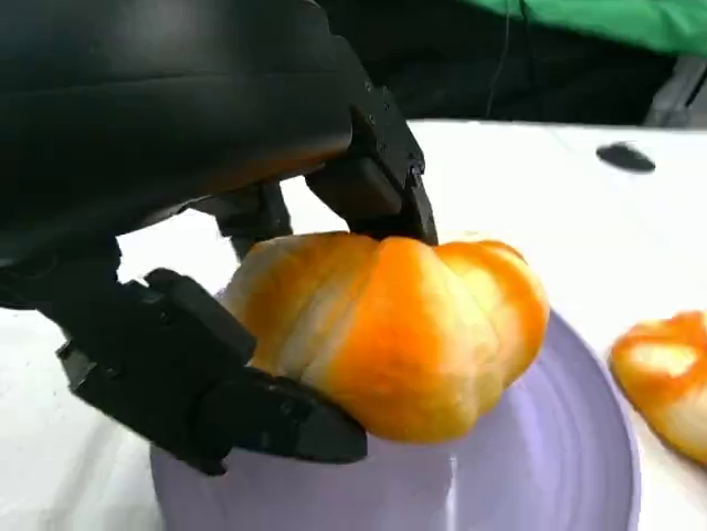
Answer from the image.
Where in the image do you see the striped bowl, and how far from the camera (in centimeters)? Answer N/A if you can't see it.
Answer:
N/A
Which is nearer to us in this shot, the spot at (172, 426) or the spot at (563, 99)?
Answer:
spot at (172, 426)
Locate a plate and estimate the distance from the camera (centimeters). Answer N/A if you can't see it.
Answer:
(552, 465), 18.5 cm
